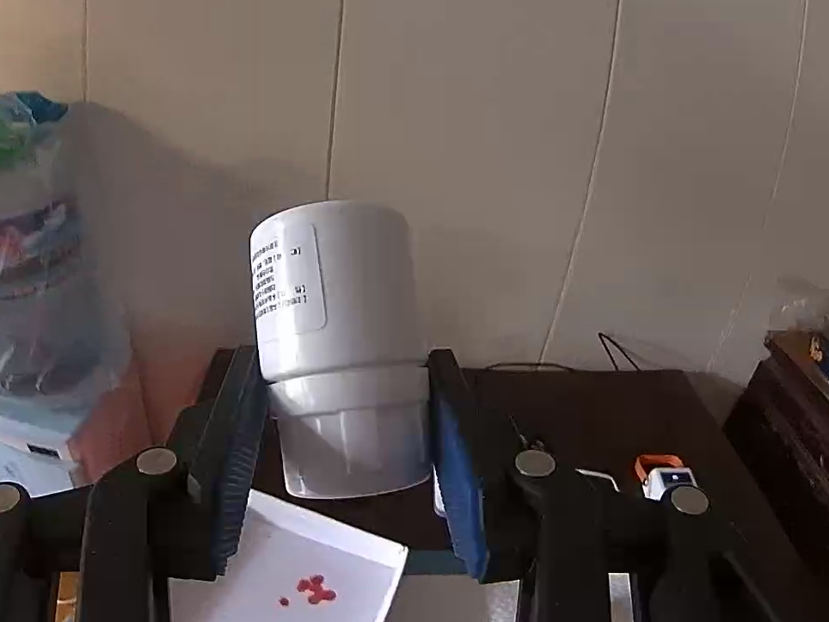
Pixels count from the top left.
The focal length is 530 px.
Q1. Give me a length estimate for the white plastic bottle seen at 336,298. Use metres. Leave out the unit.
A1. 0.057

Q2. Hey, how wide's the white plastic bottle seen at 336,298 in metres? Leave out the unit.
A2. 0.033

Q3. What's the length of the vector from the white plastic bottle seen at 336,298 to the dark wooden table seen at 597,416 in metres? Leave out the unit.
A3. 0.801

